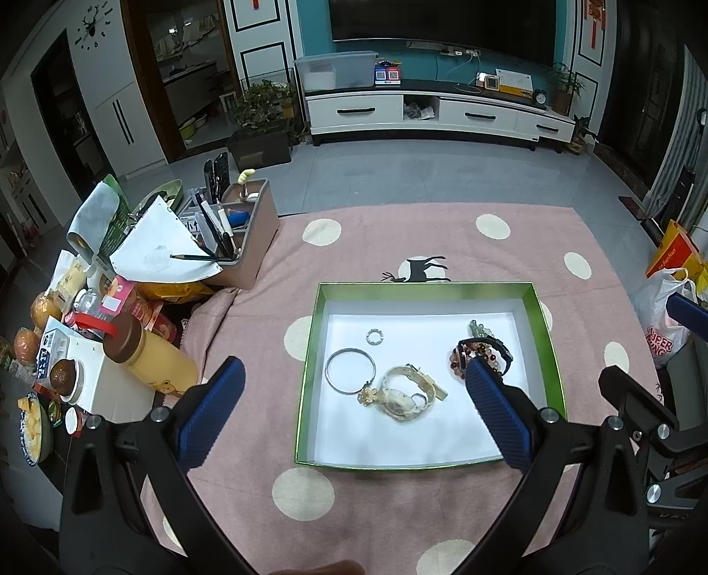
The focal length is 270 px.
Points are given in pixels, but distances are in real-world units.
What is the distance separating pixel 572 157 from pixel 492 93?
3.245 ft

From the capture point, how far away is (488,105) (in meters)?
1.36

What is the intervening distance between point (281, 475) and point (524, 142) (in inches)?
90.58

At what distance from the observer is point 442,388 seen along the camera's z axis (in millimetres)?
284

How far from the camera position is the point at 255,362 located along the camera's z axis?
0.34 metres

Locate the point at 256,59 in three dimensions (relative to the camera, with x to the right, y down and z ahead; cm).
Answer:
(-67.3, -153.1, 133.0)

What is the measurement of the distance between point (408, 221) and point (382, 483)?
1.380 feet

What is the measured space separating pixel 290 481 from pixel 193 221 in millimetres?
396

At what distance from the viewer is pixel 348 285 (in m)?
0.32

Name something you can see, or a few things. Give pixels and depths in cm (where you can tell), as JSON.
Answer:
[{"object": "silver bangle", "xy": [330, 376]}, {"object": "pink-clothed tabletop", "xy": [443, 230], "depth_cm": 46.8}, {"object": "green-rimmed tray", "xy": [423, 288], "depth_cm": 31.5}]

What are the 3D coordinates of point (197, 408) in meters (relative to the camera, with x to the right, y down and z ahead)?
(-0.051, 0.042, 0.071)

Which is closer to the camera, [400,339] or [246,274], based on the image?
[400,339]

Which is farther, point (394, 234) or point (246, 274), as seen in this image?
point (394, 234)

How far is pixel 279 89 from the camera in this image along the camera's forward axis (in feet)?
4.66

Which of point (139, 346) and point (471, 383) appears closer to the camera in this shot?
point (471, 383)

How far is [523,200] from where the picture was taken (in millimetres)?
1229

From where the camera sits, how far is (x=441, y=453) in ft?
0.82

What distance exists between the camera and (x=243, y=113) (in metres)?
1.46
